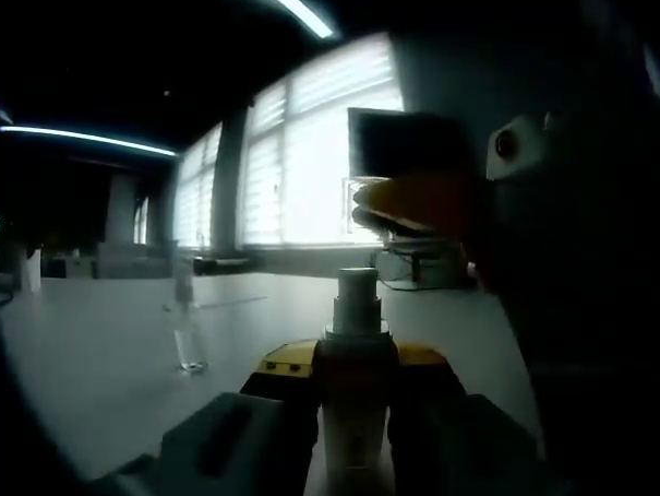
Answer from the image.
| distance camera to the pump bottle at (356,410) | 0.085 meters |
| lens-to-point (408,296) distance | 0.556 meters |
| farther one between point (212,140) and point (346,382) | point (212,140) |
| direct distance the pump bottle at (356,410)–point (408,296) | 0.509 meters |
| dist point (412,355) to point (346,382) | 0.031 meters |
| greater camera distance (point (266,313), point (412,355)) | point (266,313) |
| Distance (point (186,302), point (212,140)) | 3.346 meters |
